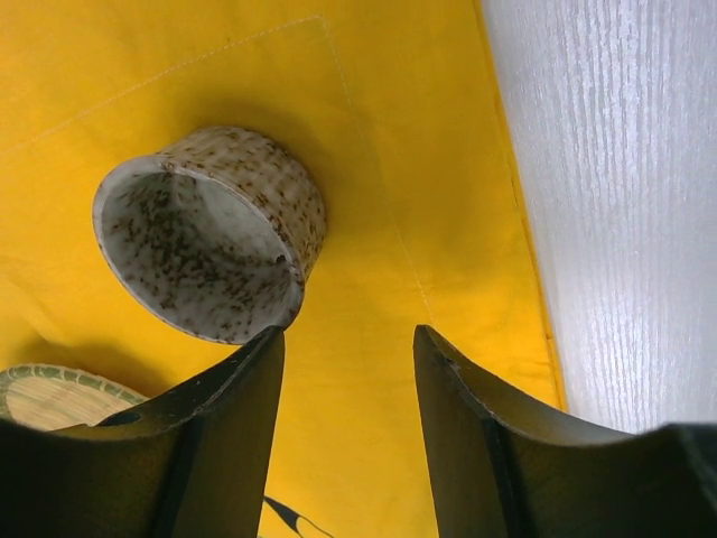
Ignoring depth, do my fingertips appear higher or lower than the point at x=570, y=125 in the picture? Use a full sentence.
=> The fingertips are lower in the picture.
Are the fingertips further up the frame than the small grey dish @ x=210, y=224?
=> No.
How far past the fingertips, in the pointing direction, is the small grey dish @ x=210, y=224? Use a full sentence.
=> In the gripper's forward direction, the gap from the tips to the small grey dish @ x=210, y=224 measures 5 centimeters.
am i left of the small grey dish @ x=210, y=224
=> No
